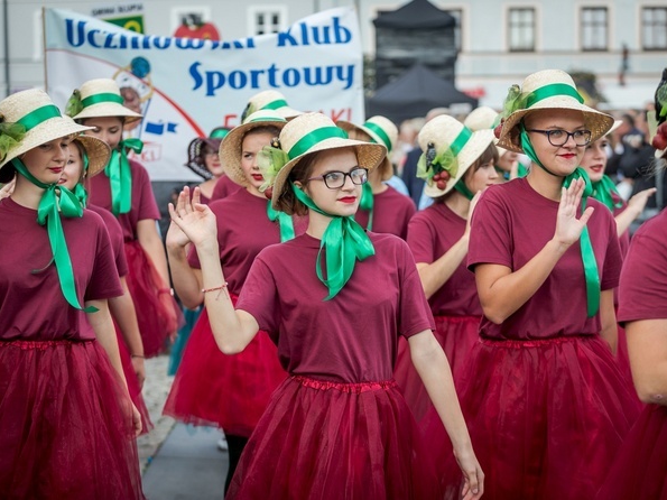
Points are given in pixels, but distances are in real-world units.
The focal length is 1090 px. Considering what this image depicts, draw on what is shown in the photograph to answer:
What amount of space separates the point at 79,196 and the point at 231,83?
356 cm

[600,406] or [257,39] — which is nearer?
[600,406]

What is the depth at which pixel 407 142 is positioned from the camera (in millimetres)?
17483

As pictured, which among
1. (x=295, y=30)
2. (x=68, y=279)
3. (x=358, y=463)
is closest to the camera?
(x=358, y=463)

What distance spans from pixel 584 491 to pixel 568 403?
35 centimetres

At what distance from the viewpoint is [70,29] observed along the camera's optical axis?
8636 millimetres

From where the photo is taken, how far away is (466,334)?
18.4 feet

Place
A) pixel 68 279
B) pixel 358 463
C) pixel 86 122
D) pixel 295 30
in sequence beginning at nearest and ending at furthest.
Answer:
pixel 358 463 < pixel 68 279 < pixel 86 122 < pixel 295 30

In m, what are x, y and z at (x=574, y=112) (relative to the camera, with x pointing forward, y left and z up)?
(4.39, -0.97, 0.55)

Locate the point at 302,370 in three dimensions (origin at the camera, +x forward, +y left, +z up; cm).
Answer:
(389, 11, -43)

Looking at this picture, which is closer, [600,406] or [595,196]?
[600,406]

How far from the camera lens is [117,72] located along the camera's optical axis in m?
8.71

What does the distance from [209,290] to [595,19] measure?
4475 centimetres

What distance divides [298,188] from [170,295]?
145 inches

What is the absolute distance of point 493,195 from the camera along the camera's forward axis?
4.43 metres

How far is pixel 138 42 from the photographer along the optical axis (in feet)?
28.8

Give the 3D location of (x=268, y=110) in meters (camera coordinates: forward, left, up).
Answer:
(6.11, 0.36, 0.78)

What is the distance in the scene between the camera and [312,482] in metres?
3.73

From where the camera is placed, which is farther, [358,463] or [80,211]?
[80,211]

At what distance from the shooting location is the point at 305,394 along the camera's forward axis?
3865 millimetres

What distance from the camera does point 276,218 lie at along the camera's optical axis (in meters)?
5.69

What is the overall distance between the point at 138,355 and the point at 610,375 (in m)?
2.39

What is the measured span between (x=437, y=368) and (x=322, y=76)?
198 inches
